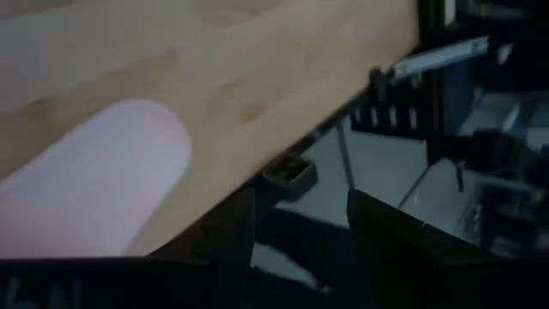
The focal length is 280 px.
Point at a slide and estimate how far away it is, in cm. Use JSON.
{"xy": [94, 189], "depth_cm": 21.5}
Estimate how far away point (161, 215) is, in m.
0.254
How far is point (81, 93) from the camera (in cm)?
19.8
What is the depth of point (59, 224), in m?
0.203
